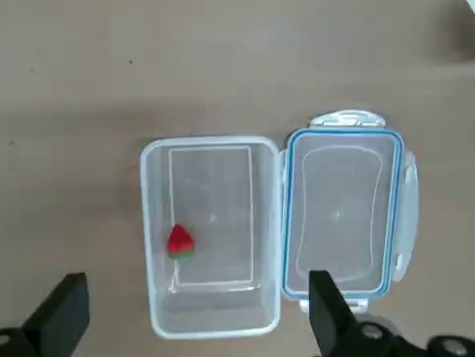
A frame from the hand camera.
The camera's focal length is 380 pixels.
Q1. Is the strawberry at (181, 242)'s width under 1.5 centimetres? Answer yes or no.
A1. no

